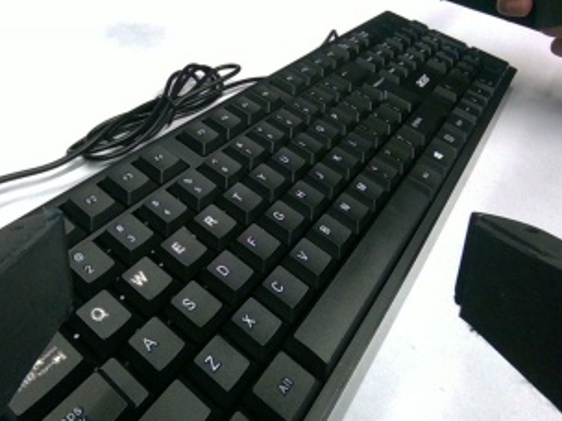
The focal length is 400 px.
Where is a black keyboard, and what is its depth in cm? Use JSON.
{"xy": [248, 231], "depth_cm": 16.4}
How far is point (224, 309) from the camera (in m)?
0.140
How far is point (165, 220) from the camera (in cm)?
16.0
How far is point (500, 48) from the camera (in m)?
0.399
